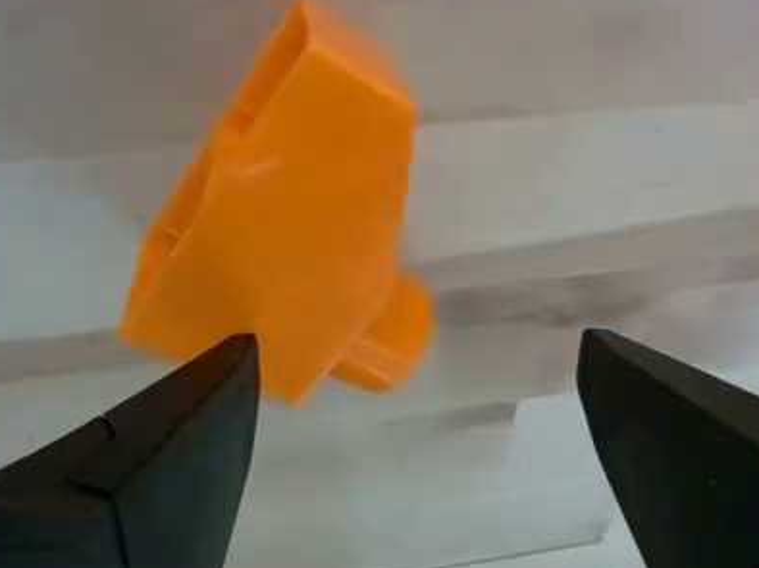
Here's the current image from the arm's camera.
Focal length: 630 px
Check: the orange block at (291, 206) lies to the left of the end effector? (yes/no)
yes
